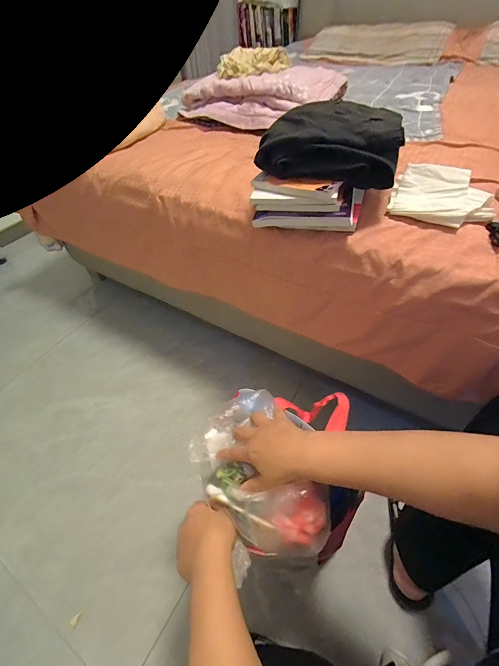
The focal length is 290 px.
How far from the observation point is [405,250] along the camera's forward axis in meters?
0.477

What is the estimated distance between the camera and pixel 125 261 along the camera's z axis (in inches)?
34.28

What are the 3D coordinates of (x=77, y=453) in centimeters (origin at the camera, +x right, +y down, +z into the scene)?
(-45.6, 31.8, 77.8)

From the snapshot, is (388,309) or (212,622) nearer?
(212,622)

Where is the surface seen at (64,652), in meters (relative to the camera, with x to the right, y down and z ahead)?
(-0.346, 0.597, 0.549)

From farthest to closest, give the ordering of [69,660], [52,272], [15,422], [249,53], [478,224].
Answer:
1. [52,272]
2. [249,53]
3. [15,422]
4. [69,660]
5. [478,224]

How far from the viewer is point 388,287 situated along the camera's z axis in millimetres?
496

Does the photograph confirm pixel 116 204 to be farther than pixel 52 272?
No

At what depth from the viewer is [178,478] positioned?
0.725 meters

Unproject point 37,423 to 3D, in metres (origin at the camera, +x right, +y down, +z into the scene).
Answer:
(-0.599, 0.255, 0.829)

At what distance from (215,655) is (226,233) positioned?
2.008 ft

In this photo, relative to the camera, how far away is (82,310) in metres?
1.579

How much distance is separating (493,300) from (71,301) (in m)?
1.732

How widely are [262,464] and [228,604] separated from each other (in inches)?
5.52

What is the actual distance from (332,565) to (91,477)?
59.1cm

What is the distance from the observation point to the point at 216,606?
0.286 meters

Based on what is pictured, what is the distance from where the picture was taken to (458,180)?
1.629ft

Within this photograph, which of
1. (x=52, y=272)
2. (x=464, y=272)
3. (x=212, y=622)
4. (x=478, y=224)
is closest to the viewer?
(x=212, y=622)

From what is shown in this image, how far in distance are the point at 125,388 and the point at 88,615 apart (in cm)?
51.5

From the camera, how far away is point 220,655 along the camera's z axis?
0.252 meters

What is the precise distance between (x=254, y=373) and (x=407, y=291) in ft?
1.638

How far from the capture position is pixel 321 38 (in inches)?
78.09

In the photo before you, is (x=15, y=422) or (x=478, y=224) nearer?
(x=478, y=224)
